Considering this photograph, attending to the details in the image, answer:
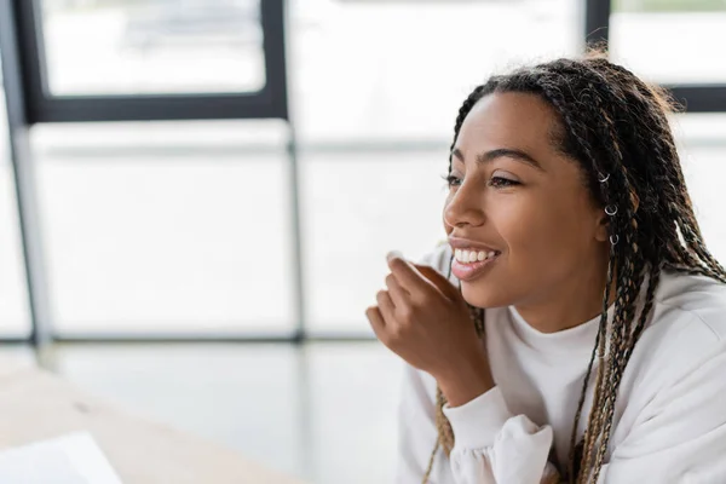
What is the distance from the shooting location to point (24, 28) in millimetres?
2898

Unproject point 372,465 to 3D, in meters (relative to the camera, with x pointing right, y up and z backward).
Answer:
(0.02, -0.61, -2.17)

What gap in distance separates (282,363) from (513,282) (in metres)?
1.96

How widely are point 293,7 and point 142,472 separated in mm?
2133

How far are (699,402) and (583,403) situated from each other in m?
0.19

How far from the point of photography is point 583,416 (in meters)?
1.06

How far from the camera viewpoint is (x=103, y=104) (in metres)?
2.90

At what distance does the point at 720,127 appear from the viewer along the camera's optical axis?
2.98 metres

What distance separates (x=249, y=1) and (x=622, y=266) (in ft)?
6.97

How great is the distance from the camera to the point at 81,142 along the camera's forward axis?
10.5 ft

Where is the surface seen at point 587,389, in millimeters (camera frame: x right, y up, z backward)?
(299, -196, -1057)

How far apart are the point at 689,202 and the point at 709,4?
6.35ft

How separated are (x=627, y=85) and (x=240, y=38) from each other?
2.06 meters

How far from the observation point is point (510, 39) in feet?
9.48

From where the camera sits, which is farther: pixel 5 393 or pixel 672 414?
pixel 5 393

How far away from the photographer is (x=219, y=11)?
2.85 m

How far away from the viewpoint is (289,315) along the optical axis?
129 inches

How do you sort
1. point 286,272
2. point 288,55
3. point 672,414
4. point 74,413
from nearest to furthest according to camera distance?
1. point 672,414
2. point 74,413
3. point 288,55
4. point 286,272

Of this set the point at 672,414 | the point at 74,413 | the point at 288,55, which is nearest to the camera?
the point at 672,414

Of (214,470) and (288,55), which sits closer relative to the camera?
(214,470)

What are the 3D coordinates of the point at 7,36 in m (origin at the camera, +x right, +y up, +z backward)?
(-1.28, 0.74, -2.84)

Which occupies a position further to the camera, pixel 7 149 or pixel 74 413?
pixel 7 149

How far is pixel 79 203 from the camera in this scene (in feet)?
11.0
